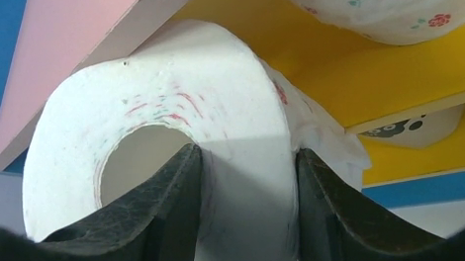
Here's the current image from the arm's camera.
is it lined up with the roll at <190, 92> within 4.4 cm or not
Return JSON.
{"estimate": true}
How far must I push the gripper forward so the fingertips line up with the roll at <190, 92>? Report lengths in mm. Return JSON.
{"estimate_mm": 8}
